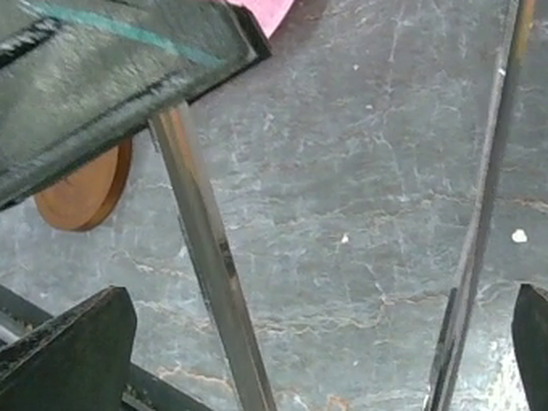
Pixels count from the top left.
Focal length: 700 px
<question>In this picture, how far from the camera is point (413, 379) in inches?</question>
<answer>13.4 inches from the camera.</answer>
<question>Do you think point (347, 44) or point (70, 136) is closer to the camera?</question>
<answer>Looks like point (70, 136).</answer>
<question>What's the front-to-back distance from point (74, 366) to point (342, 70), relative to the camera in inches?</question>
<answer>About 10.9 inches further away.</answer>
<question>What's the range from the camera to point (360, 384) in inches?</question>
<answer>The depth is 14.2 inches.</answer>
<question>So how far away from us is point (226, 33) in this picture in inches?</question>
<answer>About 5.3 inches from the camera.</answer>
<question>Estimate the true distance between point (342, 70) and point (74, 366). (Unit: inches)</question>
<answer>12.0 inches</answer>
